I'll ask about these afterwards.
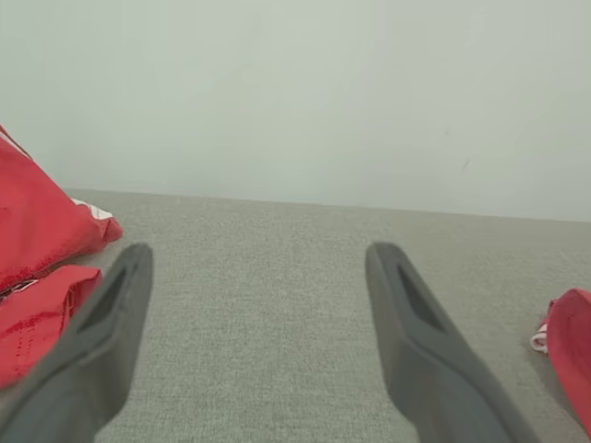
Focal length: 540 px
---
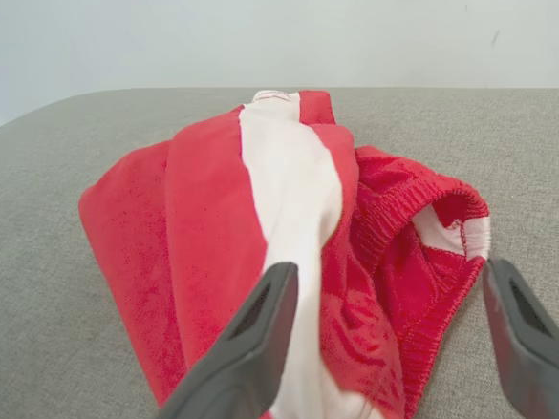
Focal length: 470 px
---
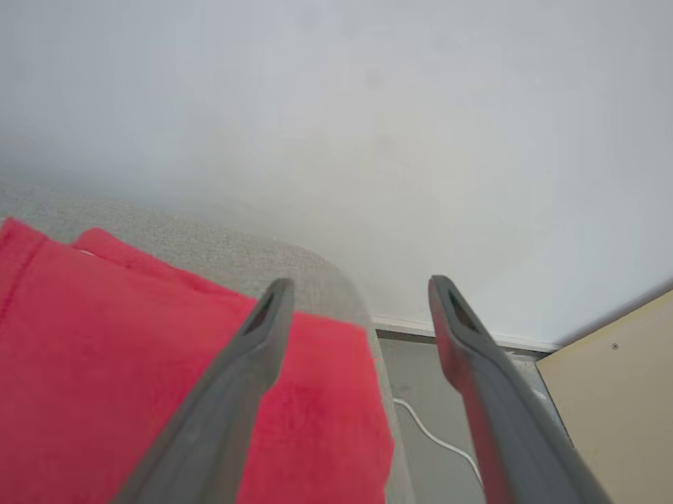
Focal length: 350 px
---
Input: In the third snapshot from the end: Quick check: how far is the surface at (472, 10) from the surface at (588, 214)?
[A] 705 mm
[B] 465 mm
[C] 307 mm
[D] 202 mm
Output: C
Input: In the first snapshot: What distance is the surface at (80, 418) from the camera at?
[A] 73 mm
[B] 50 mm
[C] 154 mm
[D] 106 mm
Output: A
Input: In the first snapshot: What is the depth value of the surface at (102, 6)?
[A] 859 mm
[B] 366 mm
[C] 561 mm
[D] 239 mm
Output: C
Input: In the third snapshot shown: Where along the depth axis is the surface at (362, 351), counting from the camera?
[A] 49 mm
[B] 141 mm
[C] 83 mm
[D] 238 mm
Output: D
